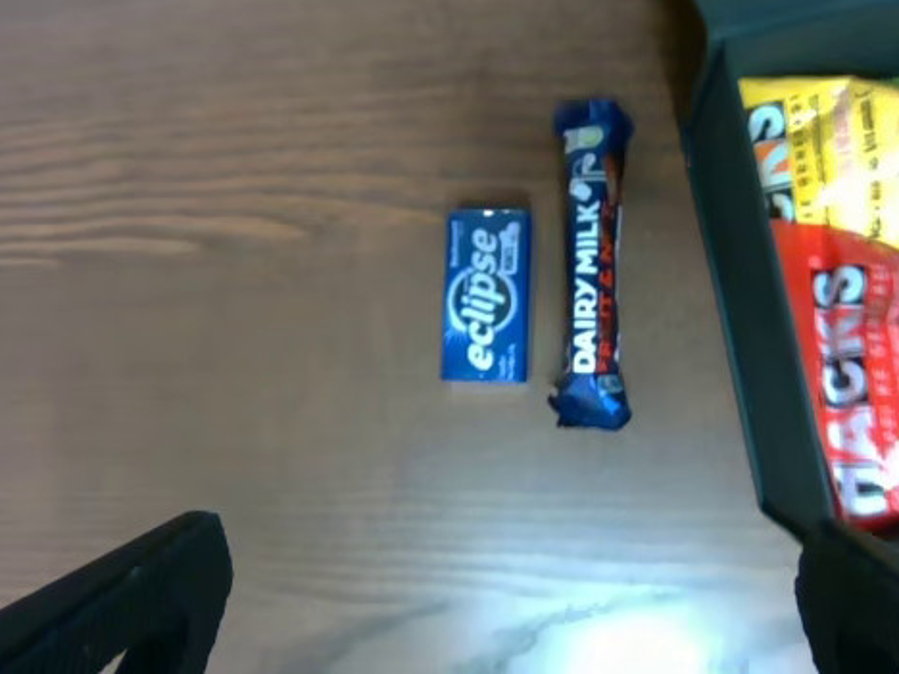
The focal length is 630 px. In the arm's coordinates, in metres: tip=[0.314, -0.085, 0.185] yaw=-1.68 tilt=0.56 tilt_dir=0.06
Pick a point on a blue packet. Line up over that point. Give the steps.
Blue packet: at (488, 231)
Going straight down, the gripper lands at: (548, 440)
Error right in the image ≈ -0.025 m
Error up in the image ≈ 0.094 m
Image right, in the arm's axes = (cos(yaw), sin(yaw)) = (cos(-1.68), sin(-1.68)) = (-0.109, -0.994)
Image up, in the arm's axes = (-sin(yaw), cos(yaw)) = (0.994, -0.109)
Move = error right · image right + error up · image up = -0.025 · (-0.109, -0.994) + 0.094 · (0.994, -0.109) = (0.096, 0.015) m
Target = tip + move = (0.314, -0.085) + (0.096, 0.015) = (0.410, -0.070) m
Distance to move = √(0.096² + 0.015²) = 0.097 m
Lined up to begin with (within 0.02 m)? 0.097 ≥ 0.02, so no
